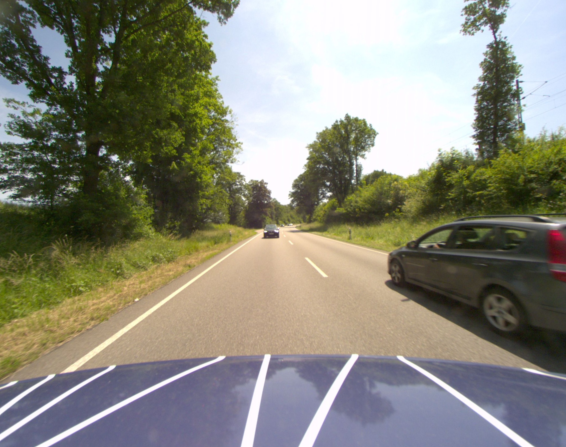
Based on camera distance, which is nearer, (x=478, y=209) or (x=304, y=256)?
(x=304, y=256)

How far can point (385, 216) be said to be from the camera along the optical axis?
29.7 m

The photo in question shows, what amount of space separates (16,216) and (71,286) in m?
11.0

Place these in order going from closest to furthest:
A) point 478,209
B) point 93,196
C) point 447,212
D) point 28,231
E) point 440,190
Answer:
point 28,231
point 93,196
point 478,209
point 447,212
point 440,190

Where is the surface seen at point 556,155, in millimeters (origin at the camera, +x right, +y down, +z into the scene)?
(13414, -3342, 13621)

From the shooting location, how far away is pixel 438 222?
681 inches

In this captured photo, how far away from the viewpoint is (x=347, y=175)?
181ft

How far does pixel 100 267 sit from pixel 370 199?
28748mm

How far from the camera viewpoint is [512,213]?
14.1 metres

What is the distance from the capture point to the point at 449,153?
2066cm

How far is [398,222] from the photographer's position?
24.3 m

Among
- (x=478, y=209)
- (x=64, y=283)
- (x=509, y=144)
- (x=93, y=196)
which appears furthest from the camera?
(x=509, y=144)

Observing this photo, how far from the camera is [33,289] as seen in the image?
5.12 meters

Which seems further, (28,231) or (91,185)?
(91,185)

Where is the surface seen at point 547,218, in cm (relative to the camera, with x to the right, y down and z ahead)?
(1144, -19, 1196)

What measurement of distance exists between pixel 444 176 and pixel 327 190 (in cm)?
3223

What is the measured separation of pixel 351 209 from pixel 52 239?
3459 centimetres

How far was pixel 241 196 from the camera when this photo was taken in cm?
5621

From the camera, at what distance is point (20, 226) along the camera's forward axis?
10963 mm

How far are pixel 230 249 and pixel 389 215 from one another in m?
17.8

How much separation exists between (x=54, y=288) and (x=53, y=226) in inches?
316

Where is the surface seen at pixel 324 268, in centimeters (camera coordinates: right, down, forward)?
(146, 163, 942)
